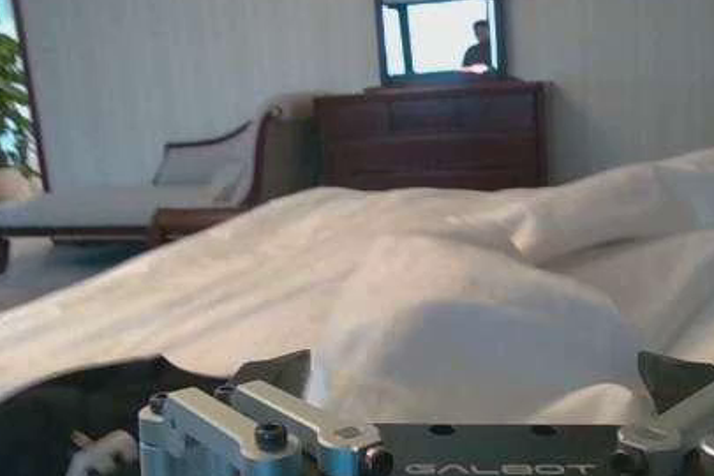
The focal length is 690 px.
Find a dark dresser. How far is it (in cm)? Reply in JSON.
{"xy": [464, 134], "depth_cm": 335.1}
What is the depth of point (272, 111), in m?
3.29
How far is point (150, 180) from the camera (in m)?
4.34
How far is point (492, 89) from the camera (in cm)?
328.2
